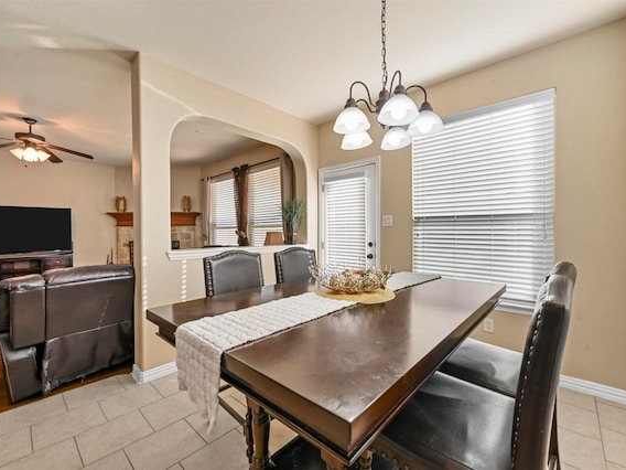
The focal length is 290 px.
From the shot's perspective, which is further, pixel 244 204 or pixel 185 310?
pixel 244 204

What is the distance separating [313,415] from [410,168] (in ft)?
9.58

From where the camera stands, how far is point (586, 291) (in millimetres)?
2172

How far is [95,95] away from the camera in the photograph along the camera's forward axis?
3216mm

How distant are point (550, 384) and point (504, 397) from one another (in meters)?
0.54

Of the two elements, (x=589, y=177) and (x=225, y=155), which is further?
(x=225, y=155)

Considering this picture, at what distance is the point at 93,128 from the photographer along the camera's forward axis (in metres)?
4.18

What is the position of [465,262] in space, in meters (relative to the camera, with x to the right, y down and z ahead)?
(1.49, 0.26, 2.79)

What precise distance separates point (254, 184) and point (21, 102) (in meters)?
2.92

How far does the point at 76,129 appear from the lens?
4232mm

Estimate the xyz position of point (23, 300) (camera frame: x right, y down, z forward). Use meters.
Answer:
(-2.01, 0.45, 2.05)

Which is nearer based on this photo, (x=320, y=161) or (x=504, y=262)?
(x=504, y=262)

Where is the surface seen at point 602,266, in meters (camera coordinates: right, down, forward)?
(2.15, 0.23, 2.11)

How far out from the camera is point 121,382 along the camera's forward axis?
2.42 metres

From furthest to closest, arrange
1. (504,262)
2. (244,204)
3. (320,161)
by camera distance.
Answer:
(244,204), (320,161), (504,262)

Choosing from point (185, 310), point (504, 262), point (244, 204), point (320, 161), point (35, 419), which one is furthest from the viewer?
point (244, 204)

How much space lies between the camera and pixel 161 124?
101 inches

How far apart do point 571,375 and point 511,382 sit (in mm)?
1513

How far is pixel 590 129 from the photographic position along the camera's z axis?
2.15 metres

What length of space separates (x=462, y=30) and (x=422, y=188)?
1385mm

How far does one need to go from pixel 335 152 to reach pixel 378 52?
1553mm

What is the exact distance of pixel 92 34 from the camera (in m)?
2.24

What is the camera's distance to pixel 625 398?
2011mm
